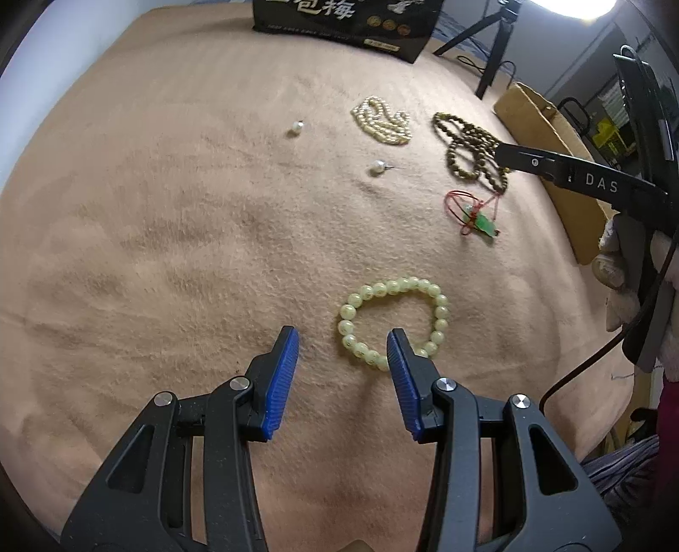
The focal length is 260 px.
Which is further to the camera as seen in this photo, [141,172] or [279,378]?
[141,172]

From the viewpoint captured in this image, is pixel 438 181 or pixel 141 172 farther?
pixel 438 181

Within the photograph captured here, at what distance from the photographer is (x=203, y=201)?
0.132m

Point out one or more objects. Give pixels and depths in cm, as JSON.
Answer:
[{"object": "tan blanket", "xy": [178, 238], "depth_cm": 12.2}]

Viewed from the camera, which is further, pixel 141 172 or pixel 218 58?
pixel 218 58

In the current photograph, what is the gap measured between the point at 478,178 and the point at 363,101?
122 millimetres

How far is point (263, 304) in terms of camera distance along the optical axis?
12.4 cm

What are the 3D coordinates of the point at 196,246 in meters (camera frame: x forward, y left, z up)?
(0.123, 0.076, 0.012)

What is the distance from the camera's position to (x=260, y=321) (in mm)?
121

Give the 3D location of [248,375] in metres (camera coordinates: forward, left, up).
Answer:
(0.082, 0.032, -0.037)

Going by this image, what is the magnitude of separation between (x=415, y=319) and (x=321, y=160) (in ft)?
0.376

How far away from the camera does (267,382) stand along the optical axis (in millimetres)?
77

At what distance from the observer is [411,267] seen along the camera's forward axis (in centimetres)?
15.1

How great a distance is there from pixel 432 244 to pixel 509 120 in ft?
0.893

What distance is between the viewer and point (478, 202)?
187 millimetres

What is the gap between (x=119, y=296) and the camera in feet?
0.335

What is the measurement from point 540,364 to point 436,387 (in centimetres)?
16.0

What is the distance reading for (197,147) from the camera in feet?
0.465
